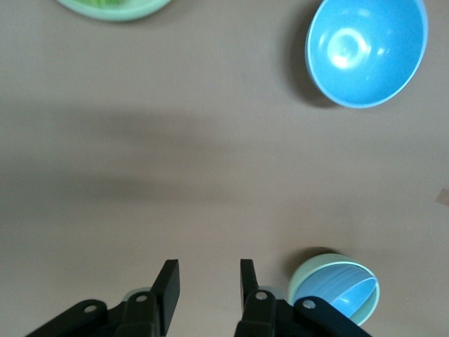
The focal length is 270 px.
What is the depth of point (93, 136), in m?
0.352
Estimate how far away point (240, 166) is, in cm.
38.0
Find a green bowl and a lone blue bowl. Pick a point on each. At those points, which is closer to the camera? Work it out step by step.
Green bowl: at (301, 274), depth ~ 39.3 cm
Lone blue bowl: at (365, 50), depth ~ 33.9 cm
Comparison: 33.9 < 39.3
Answer: lone blue bowl
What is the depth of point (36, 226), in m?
0.383
